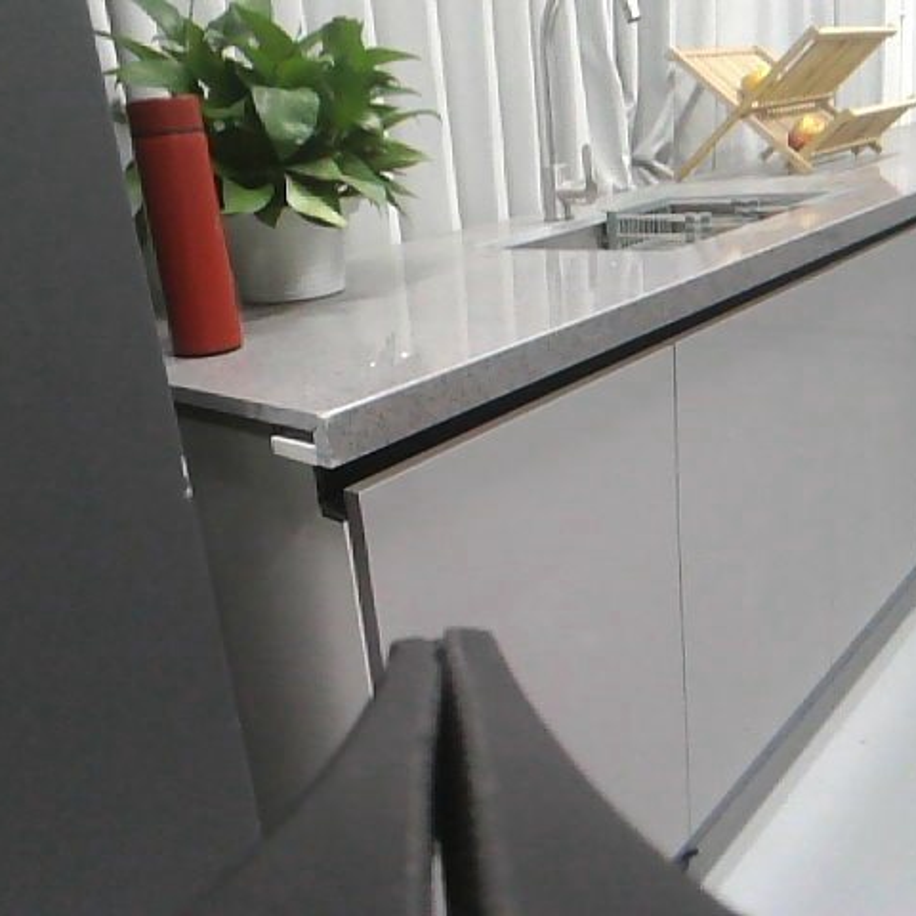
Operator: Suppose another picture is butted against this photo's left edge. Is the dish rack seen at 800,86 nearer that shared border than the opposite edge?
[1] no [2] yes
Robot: 1
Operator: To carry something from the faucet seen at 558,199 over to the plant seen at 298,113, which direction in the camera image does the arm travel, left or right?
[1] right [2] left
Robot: 2
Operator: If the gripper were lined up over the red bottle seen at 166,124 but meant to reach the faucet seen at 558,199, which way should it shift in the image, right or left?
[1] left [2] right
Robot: 2
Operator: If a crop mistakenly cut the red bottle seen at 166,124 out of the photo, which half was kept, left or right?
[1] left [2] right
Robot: 2
